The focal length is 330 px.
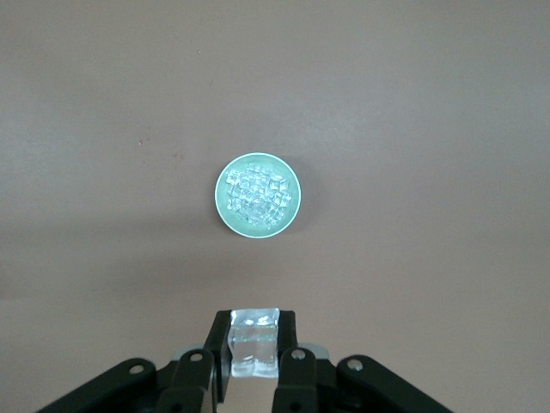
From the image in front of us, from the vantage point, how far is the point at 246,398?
61.8 cm

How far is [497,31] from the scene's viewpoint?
21.67 inches

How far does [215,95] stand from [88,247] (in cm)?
34.1

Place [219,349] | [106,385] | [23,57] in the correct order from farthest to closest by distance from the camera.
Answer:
[23,57]
[219,349]
[106,385]

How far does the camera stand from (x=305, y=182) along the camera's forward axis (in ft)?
1.879

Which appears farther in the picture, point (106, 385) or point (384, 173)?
point (384, 173)

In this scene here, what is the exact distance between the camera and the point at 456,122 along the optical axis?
56.8 cm

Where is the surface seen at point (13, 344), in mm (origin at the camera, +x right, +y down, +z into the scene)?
(-474, 245, 593)

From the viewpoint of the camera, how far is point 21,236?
22.38 inches

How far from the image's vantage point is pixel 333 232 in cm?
58.5

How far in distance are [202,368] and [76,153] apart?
0.561 metres

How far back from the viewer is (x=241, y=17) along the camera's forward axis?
0.535 metres

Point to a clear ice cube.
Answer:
(254, 344)

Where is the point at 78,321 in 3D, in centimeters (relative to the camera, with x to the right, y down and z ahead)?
(-35.6, 20.3, 59.1)

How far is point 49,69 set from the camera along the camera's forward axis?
1.757 feet

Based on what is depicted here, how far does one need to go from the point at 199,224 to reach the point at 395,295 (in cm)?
37.5

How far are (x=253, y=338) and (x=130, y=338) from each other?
558mm
